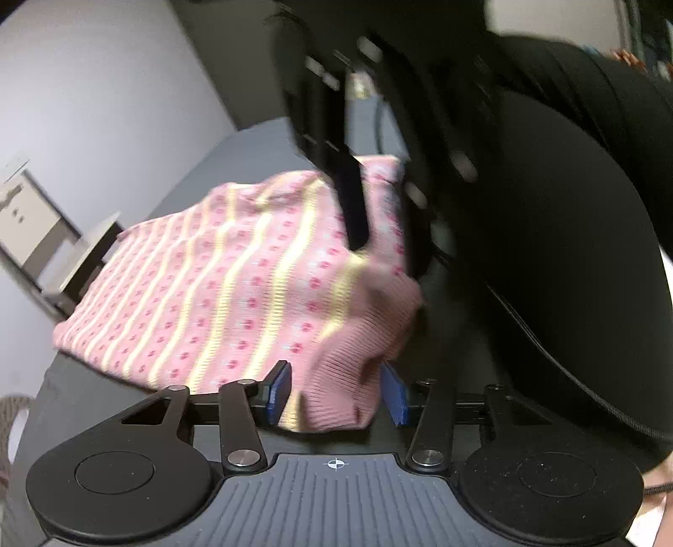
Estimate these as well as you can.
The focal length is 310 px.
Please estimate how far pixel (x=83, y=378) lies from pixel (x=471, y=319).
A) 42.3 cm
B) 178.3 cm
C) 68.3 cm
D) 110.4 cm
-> A
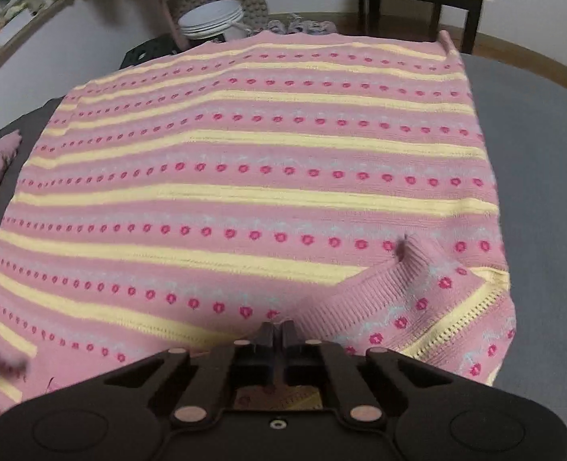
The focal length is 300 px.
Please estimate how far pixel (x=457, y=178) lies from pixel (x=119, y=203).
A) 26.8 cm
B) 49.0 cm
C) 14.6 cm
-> A
